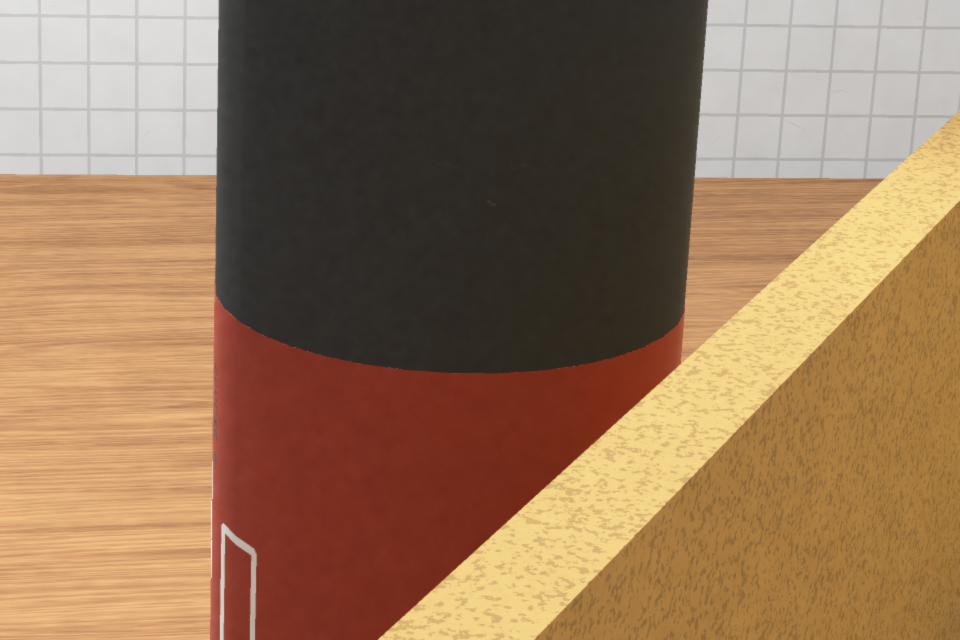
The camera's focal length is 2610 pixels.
What distance separates the point at 604,467 from the camera? [feet] Tell me briefly.

The camera sees the point at 604,467 at a depth of 0.8 ft.

What distance separates the point at 199,632 from the camera? [feet] Tell me briefly.

The camera sees the point at 199,632 at a depth of 6.7 ft.

What distance separates the point at 121,189 from the camera? [feet] Tell me briefly.

The camera sees the point at 121,189 at a depth of 10.2 ft.

